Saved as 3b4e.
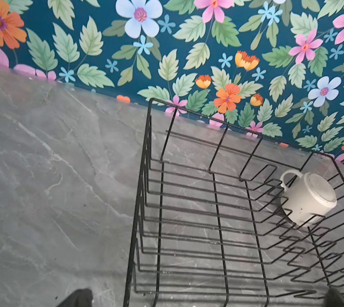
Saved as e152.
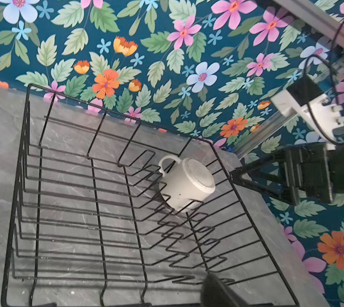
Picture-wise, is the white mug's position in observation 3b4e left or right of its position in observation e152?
right

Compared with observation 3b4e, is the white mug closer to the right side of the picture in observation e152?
no

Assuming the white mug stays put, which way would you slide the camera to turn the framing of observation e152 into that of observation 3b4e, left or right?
left

